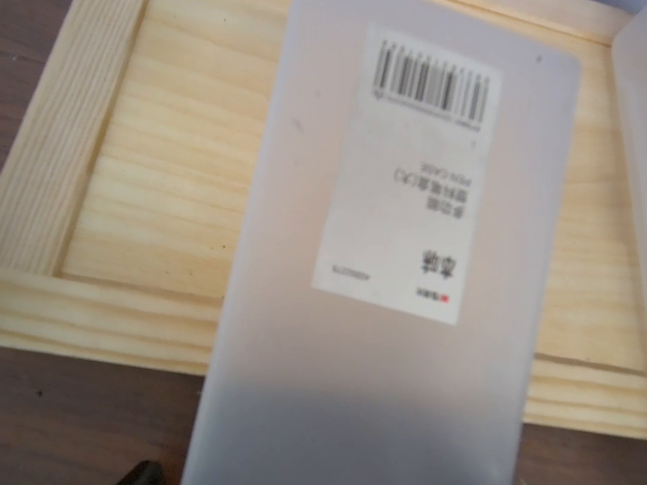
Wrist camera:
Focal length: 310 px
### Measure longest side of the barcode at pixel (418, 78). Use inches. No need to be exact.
1in

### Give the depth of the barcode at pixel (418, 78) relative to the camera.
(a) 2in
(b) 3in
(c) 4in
(b)

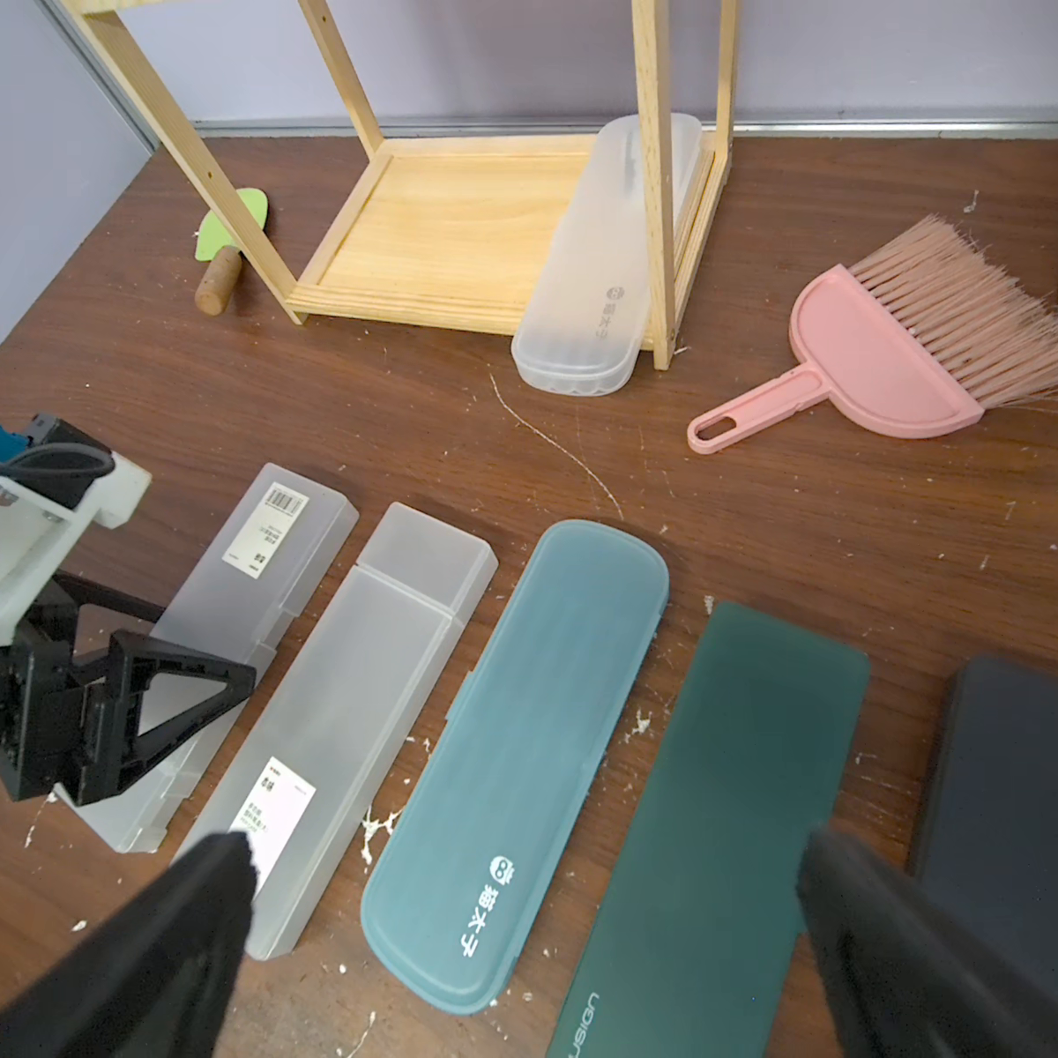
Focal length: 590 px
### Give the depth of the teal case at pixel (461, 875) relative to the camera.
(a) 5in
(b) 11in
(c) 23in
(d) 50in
(b)

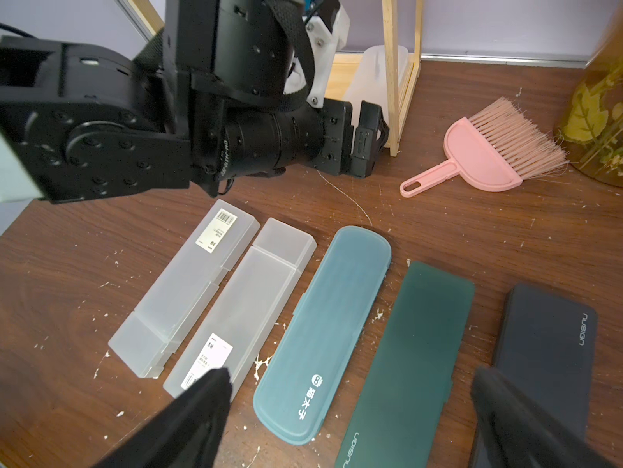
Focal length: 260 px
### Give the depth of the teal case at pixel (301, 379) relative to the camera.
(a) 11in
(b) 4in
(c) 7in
(a)

